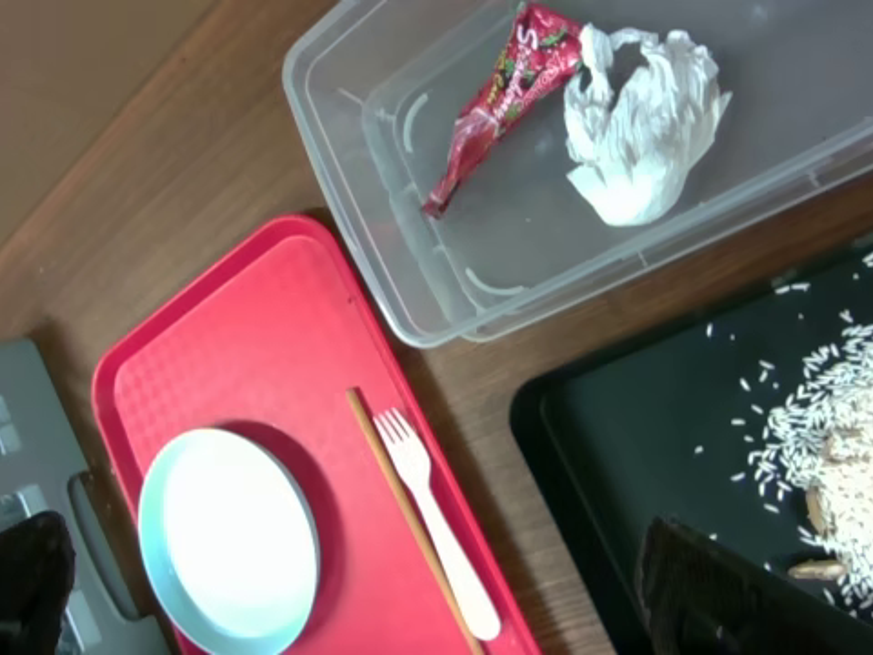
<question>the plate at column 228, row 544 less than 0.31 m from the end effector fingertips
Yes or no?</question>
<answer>No.</answer>
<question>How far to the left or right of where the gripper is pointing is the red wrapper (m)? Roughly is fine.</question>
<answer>Right: 0.11 m.</answer>
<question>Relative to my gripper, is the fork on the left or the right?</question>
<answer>Right.</answer>
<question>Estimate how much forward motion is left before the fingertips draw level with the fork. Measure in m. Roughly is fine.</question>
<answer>0.27 m.</answer>
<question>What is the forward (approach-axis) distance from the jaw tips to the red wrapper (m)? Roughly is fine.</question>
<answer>0.31 m.</answer>
